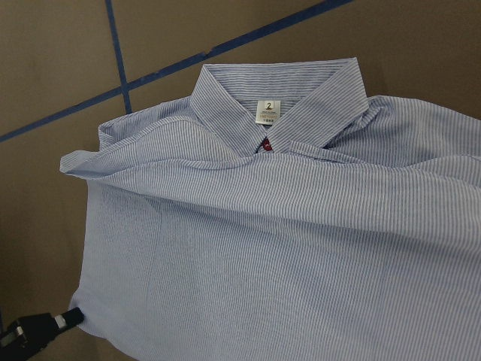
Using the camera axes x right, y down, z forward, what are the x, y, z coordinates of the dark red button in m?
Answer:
(0.025, -0.034, 0.345)
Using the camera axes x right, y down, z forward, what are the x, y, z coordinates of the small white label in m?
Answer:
(0.026, -0.065, 0.343)
